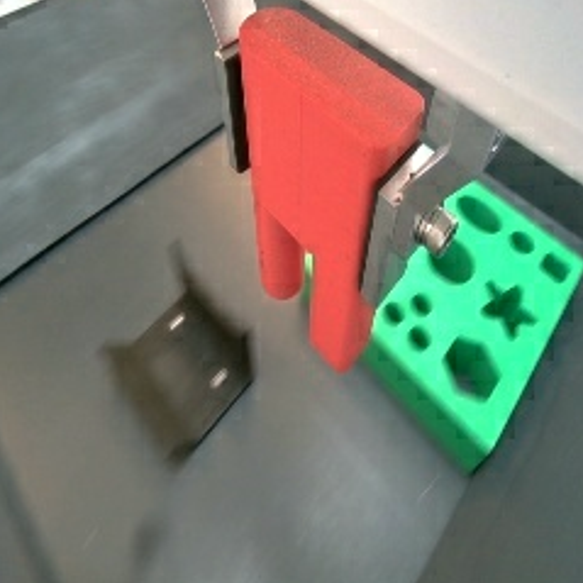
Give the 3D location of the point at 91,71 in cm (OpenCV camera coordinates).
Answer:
(-27.2, -22.5, 51.1)

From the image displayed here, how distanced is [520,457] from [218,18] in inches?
14.43

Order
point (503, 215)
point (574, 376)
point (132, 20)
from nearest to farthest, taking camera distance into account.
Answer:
point (574, 376) < point (503, 215) < point (132, 20)

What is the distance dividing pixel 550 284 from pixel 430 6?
43.0 cm

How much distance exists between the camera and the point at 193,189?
1.783ft

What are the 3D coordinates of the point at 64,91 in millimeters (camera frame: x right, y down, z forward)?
(-299, -198, 495)

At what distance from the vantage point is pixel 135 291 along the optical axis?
0.463m

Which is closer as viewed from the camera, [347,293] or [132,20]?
[347,293]

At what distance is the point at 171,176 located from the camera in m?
0.554

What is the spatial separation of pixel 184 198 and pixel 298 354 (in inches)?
9.66

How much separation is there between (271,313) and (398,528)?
21.4cm

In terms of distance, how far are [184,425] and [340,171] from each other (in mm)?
320

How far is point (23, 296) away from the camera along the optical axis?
1.501ft

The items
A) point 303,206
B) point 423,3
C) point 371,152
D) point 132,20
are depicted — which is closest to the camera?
point 423,3

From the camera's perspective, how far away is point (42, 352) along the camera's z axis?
424 millimetres

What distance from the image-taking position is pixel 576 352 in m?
0.386

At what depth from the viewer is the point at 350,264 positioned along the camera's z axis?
12.7cm

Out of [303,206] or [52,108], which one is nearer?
[303,206]

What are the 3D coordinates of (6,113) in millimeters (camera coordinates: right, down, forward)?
(-352, -165, 464)

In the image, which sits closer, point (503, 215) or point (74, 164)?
point (503, 215)

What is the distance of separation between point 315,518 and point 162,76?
494 mm

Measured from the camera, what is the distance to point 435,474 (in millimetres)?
368

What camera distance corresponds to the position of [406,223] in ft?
0.339
